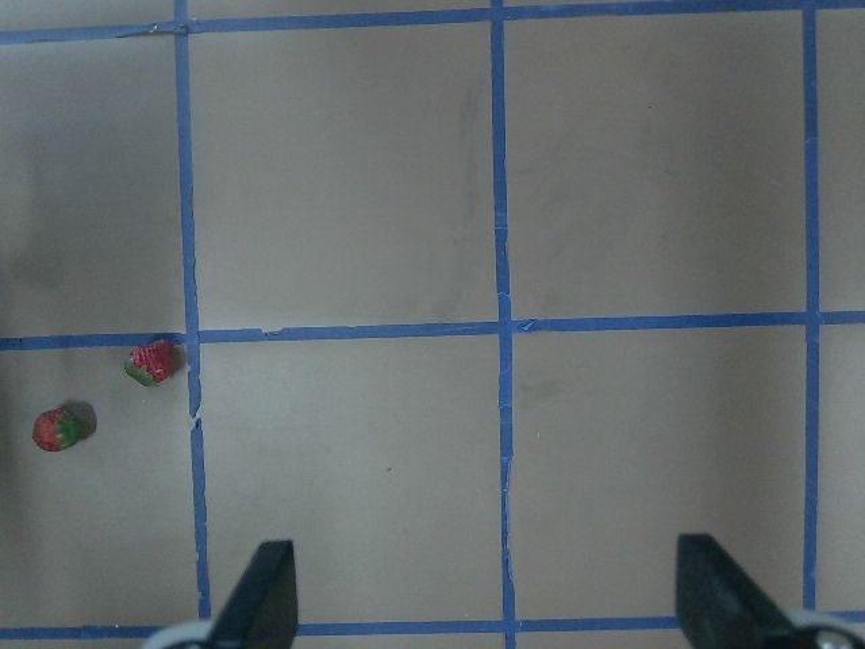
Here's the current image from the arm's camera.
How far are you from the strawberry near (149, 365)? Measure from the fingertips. 37.5 centimeters
